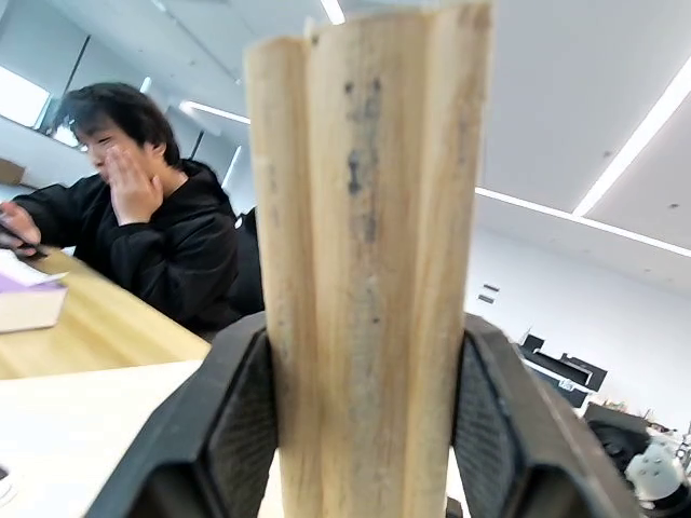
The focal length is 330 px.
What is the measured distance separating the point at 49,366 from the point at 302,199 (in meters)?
0.501

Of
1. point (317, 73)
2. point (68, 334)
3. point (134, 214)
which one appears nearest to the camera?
point (317, 73)

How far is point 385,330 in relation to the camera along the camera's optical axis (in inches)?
2.74

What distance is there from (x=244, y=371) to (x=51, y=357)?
50.8 centimetres

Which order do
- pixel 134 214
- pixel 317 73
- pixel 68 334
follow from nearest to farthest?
pixel 317 73 < pixel 68 334 < pixel 134 214

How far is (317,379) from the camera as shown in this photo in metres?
0.075

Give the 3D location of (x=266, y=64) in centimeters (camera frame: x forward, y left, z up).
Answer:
(6.3, 1.7, 4.2)

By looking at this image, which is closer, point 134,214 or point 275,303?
point 275,303

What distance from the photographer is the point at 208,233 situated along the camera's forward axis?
785 mm

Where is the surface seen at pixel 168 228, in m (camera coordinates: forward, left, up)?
(0.772, 0.438, 0.130)

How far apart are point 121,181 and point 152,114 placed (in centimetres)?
17.8

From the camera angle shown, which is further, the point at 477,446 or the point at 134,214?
the point at 134,214

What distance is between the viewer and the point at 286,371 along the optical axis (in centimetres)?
7.6

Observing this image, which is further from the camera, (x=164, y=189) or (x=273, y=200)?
(x=164, y=189)

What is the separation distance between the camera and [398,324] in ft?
0.227

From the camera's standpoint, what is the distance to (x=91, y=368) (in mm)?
427

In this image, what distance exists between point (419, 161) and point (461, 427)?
5.8 centimetres

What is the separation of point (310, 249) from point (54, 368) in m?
0.494

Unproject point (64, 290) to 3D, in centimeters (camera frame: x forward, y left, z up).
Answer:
(46.8, 41.7, -1.0)

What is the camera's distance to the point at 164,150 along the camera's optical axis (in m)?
0.780

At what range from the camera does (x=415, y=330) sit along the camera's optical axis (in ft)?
0.228

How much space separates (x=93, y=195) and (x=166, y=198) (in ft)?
0.705

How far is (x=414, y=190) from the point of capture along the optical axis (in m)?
0.063
